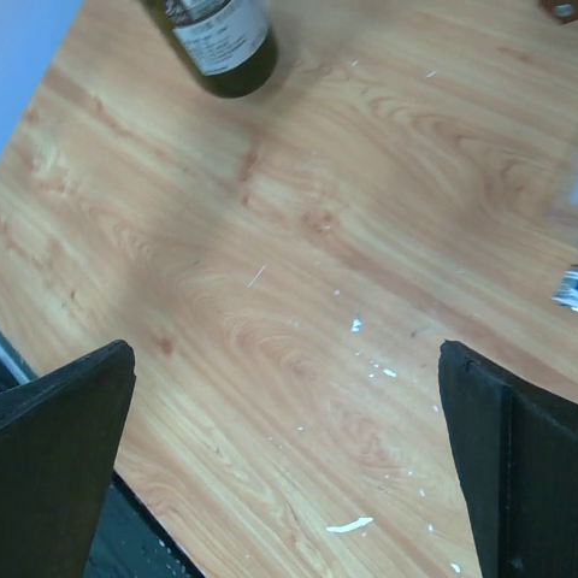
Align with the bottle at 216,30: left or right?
left

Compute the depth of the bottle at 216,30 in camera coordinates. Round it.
roughly 0.34 m

